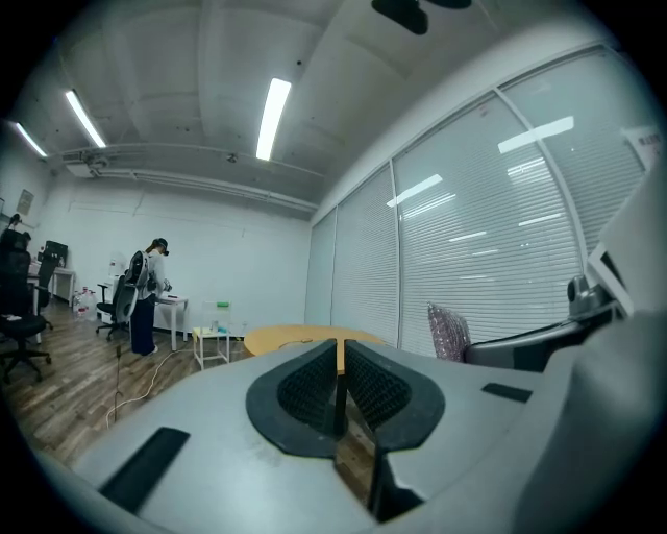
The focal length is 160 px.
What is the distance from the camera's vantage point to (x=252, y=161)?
2408 mm

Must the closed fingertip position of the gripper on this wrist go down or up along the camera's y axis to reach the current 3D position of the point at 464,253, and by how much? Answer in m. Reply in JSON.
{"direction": "up", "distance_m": 0.117}

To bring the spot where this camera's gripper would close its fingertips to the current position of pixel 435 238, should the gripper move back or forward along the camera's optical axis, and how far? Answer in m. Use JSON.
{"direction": "forward", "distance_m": 0.803}

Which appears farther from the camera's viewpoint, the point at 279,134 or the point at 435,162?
the point at 279,134

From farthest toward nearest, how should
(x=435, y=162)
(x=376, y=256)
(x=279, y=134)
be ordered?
(x=279, y=134), (x=376, y=256), (x=435, y=162)

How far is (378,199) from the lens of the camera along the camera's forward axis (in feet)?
4.783

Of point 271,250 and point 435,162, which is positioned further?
point 271,250

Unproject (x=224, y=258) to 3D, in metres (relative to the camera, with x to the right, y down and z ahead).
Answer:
(-2.043, -0.131, 2.520)

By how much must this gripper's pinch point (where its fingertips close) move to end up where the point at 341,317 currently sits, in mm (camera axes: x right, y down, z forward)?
(47, 551, 1651)

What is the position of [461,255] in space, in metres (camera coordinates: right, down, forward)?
(0.704, -0.058, 0.753)

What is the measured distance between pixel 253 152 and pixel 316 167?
4.298ft

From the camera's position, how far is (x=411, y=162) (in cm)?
112.7

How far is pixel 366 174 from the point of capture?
1.664 meters

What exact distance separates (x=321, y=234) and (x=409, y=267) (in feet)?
6.168

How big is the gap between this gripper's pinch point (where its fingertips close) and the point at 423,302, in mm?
1004

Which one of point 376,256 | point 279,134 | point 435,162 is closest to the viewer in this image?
point 435,162

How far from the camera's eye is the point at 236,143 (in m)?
2.346

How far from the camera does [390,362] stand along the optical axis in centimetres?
7.2

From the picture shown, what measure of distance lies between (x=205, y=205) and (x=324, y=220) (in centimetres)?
239.0

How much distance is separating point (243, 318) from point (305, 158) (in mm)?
3307

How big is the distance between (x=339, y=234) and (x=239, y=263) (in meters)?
1.946

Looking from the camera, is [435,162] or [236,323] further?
[236,323]

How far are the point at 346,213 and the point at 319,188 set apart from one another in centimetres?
159.9

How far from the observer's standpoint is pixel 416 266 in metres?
1.016

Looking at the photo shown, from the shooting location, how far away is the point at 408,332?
98.6 centimetres

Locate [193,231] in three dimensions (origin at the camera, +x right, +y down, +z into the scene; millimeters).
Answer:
(-2652, -637, 2287)

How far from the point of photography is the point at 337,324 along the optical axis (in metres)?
1.822
